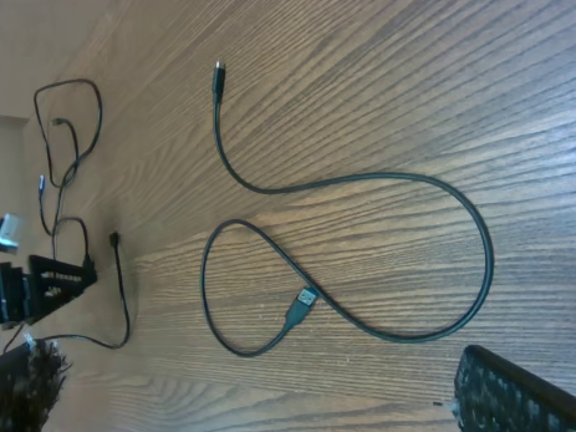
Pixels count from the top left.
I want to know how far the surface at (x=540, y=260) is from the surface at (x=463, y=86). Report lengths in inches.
About 4.5 in.
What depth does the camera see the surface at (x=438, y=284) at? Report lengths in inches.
About 10.7 in.
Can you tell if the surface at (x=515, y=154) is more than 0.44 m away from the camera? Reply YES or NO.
NO.
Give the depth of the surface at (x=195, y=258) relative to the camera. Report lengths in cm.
About 45.2 cm.
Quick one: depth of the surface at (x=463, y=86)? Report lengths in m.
About 0.258 m.
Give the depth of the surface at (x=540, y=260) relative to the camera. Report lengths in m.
About 0.234 m.
